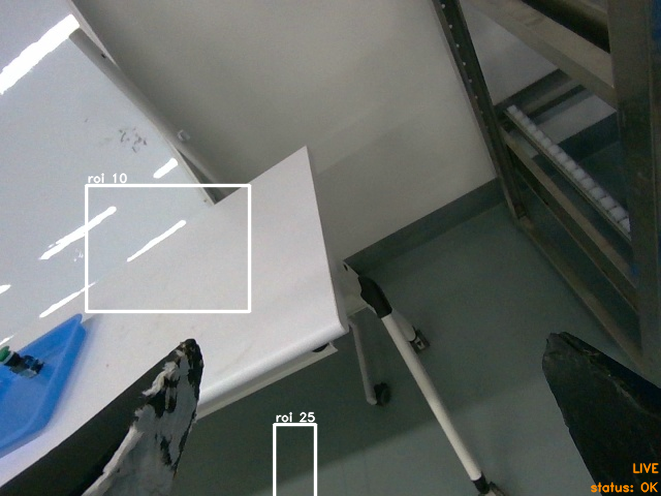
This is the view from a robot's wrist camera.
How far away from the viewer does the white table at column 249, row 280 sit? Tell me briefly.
About 0.648 m.
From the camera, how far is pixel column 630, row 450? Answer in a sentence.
Its depth is about 0.076 m.
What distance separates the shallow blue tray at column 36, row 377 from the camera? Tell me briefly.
0.823 m.
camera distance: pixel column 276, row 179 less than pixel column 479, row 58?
yes
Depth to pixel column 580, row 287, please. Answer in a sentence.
It's roughly 1.030 m from the lens.
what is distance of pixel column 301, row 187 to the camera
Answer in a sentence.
The depth is 0.754 m.
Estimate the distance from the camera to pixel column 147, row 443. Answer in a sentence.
Pixel column 147, row 443 sits about 0.075 m away.
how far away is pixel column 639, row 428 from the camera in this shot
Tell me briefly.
0.073 m.
